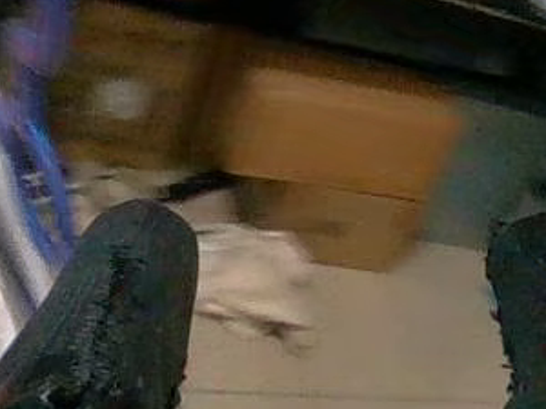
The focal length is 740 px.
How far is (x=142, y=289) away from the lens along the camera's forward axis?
0.247 ft

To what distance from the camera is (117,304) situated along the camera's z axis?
72 mm

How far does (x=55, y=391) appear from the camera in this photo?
0.061 meters

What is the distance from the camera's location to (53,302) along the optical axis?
0.240 feet

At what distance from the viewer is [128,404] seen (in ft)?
0.211

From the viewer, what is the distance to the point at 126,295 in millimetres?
73

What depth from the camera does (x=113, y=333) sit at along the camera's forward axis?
68 mm
